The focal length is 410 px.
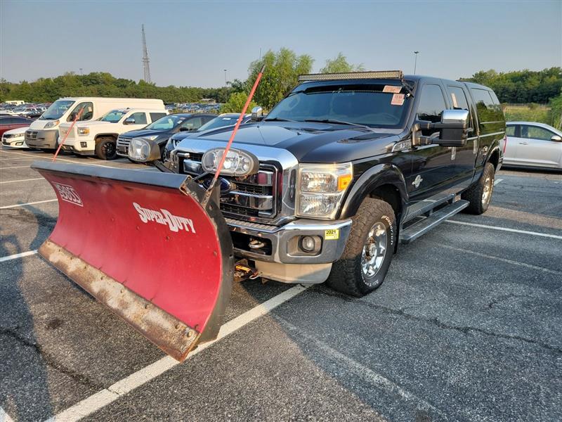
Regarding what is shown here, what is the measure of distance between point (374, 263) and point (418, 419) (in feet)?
5.65

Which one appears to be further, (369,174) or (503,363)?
(369,174)

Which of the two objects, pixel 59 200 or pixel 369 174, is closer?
pixel 369 174

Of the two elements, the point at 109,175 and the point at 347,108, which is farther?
the point at 347,108

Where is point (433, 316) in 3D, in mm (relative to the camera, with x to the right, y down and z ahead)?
(1299, 899, 3480)

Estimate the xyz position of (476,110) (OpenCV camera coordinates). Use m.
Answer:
(2.86, -1.46, 5.98)

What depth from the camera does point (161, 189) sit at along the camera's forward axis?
2.43m

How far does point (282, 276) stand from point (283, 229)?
427mm

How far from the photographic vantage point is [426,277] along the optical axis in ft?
14.2

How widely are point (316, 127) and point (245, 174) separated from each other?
4.46 feet

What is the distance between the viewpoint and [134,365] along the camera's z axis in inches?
110

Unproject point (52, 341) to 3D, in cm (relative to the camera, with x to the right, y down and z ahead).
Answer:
(-171, 98, 306)

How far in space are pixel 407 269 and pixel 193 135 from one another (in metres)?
2.71

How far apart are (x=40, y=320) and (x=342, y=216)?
2619mm

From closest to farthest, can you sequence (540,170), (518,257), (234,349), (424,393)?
(424,393) → (234,349) → (518,257) → (540,170)

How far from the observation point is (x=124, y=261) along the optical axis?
331cm

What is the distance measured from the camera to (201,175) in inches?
114

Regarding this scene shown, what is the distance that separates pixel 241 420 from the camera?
7.52ft

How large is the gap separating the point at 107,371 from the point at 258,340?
3.47ft

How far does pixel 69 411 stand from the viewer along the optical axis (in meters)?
2.35

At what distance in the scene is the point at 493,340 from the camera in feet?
10.3

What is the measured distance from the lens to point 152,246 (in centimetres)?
307

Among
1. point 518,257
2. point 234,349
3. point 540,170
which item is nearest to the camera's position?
point 234,349
